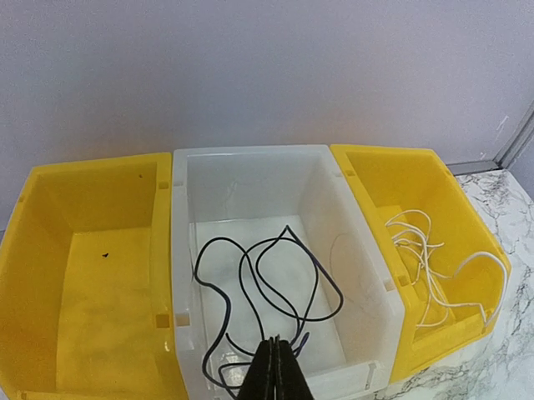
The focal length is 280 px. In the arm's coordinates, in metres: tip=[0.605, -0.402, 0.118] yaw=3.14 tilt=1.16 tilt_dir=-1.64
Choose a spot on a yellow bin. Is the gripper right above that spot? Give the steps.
Yellow bin: pixel (86, 327)
Where the gripper would land: (253, 379)
Error right in the picture ≈ -0.130 m
Error up in the picture ≈ 0.022 m
Picture right, in the arm's axes = (cos(yaw), sin(yaw)) = (cos(3.14), sin(3.14)) = (-1.000, 0.002)
Picture up, in the arm's axes = (-sin(yaw), cos(yaw)) = (-0.002, -1.000)
Move = error right × picture right + error up × picture up = -0.130 × (-1.000, 0.002) + 0.022 × (-0.002, -1.000) = (0.130, -0.022) m
New position = tip + move = (0.605, -0.402) + (0.130, -0.022) = (0.735, -0.424) m
Length of the move = √(0.130² + (-0.022)²) = 0.132 m
Lined up (within 0.02 m)? 0.132 ≥ 0.02, so no
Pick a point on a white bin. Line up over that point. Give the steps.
White bin: pixel (239, 193)
Where the gripper would land: (253, 379)
Error right in the picture ≈ -0.018 m
Error up in the picture ≈ 0.137 m
Picture right, in the arm's axes = (cos(yaw), sin(yaw)) = (cos(3.14), sin(3.14)) = (-1.000, 0.002)
Picture up, in the arm's axes = (-sin(yaw), cos(yaw)) = (-0.002, -1.000)
Move = error right × picture right + error up × picture up = -0.018 × (-1.000, 0.002) + 0.137 × (-0.002, -1.000) = (0.018, -0.137) m
New position = tip + move = (0.605, -0.402) + (0.018, -0.137) = (0.623, -0.539) m
Length of the move = √(0.018² + (-0.137)²) = 0.138 m
Lined up to begin with (within 0.02 m)? 0.138 ≥ 0.02, so no
